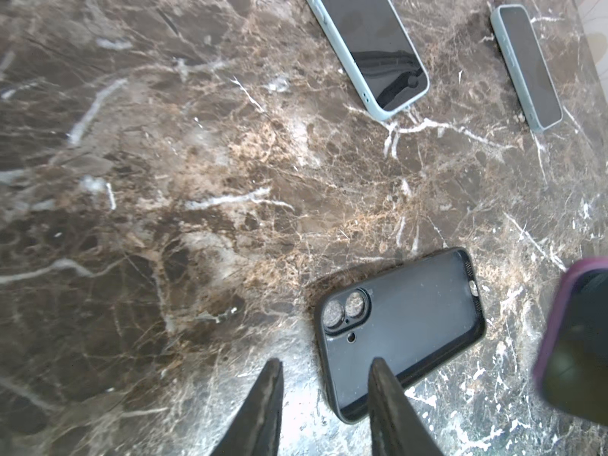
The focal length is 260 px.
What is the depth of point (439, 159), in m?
0.23
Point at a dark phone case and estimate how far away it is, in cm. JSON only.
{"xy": [420, 322], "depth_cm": 19.4}
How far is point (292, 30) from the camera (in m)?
0.18
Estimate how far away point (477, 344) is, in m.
0.22
